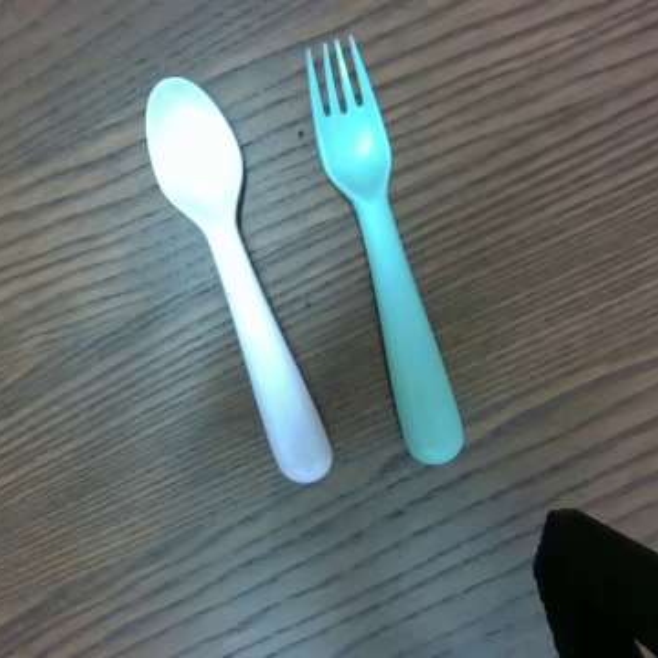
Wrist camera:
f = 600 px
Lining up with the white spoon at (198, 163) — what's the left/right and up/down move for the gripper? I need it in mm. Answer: Move the gripper 19 mm left and 35 mm up.
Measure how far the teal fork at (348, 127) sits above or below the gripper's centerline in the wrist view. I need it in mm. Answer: Nudge it 48 mm up.
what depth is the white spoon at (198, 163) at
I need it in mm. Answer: Roughly 218 mm.
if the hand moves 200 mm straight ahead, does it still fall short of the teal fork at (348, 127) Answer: No
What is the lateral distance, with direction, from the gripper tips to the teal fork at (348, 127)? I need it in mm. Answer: About 36 mm right, I think.
